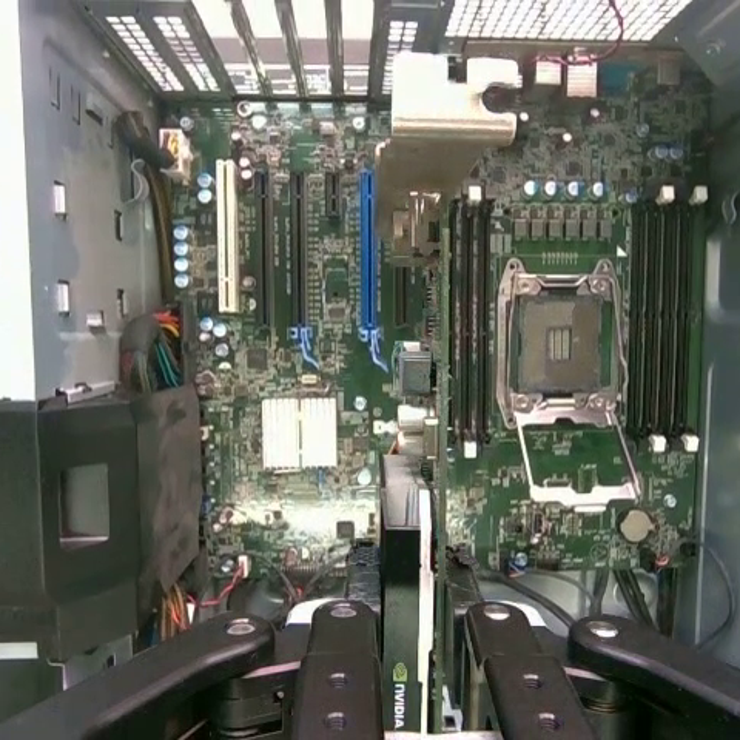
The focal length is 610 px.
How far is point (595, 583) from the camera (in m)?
0.39
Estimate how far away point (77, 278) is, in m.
0.25
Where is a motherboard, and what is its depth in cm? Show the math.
Location: (557, 292)
Edge pixels: (185, 325), (700, 318)
Size in the image = sqrt((700 - 185)^2 + (325 - 318)^2) = 515 px
Physical size: about 31.2 cm
Depth = focal length * physical size / size in the image = 610 * 31.2 / 515 = 37.0 cm
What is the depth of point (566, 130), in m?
0.36
